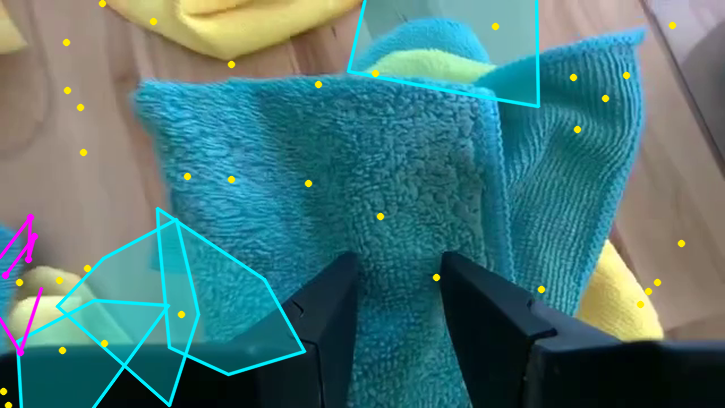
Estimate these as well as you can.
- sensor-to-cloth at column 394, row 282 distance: 107 millimeters
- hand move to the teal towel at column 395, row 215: 3 millimeters to the left, 15 millimeters up, 3 millimeters forward
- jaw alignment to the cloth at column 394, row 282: 3 millimeters to the left, 3 millimeters down
